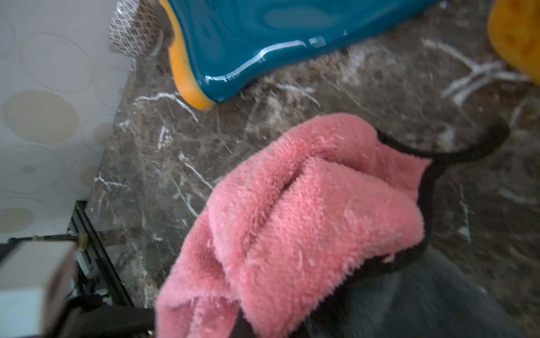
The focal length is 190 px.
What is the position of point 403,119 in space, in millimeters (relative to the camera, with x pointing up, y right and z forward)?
(36, 106, 149)

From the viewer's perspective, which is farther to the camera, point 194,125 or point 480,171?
point 194,125

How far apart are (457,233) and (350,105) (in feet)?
0.381

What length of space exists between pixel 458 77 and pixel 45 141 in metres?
0.691

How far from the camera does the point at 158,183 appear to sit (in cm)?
31.1

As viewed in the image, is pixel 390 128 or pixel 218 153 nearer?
pixel 390 128

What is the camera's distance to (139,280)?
0.301 meters

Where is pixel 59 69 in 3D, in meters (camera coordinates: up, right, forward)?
(0.194, -0.446, 0.400)

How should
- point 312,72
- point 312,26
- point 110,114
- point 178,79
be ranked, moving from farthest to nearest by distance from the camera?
point 110,114
point 178,79
point 312,72
point 312,26

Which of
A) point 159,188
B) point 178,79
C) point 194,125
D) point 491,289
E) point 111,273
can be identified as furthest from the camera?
point 111,273

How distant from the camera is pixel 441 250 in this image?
0.416 feet

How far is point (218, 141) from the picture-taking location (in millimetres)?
252

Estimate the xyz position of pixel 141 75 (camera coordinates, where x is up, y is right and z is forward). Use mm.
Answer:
(186, -276, 407)

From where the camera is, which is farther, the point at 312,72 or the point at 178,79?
the point at 178,79

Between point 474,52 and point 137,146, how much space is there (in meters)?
0.466

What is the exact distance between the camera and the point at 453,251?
0.406 feet

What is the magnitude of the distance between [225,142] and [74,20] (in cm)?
46.1

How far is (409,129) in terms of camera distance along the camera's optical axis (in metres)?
0.146

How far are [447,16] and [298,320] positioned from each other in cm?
21.7

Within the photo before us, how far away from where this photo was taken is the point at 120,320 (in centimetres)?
13.7

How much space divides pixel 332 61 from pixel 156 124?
30.9 cm

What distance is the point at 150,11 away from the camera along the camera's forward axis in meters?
0.335

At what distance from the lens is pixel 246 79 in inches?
8.37
